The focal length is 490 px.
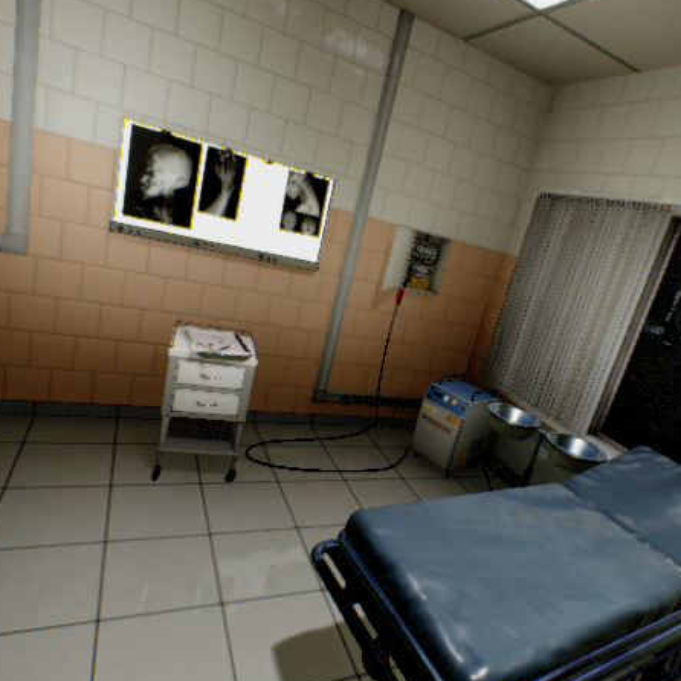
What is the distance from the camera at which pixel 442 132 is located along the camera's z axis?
394 cm

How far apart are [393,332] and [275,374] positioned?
110 centimetres

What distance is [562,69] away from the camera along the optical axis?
3.67 meters

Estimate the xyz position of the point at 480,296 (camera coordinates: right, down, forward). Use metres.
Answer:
(1.35, -0.41, 4.57)

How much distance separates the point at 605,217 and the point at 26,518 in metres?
3.97

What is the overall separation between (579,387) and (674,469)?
3.28 feet

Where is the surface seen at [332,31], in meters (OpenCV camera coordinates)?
(-0.04, -2.12, 3.46)

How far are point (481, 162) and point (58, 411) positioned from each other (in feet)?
12.5

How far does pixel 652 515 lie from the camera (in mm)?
2145

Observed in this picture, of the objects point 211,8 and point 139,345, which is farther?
point 139,345

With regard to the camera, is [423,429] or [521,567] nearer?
[521,567]

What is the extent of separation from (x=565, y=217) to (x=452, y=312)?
129 cm

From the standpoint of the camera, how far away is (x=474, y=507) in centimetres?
200

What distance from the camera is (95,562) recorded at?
7.97ft

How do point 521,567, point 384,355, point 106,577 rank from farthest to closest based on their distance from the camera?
1. point 384,355
2. point 106,577
3. point 521,567

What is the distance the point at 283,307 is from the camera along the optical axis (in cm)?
397

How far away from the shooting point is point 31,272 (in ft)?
11.0

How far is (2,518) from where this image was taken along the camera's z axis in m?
2.61

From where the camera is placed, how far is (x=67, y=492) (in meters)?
2.89

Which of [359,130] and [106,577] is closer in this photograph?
[106,577]

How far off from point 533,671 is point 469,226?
11.9 feet

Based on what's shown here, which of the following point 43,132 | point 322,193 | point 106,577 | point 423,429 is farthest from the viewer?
point 423,429

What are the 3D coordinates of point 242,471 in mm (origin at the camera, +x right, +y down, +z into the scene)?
(-660, 907, 3441)
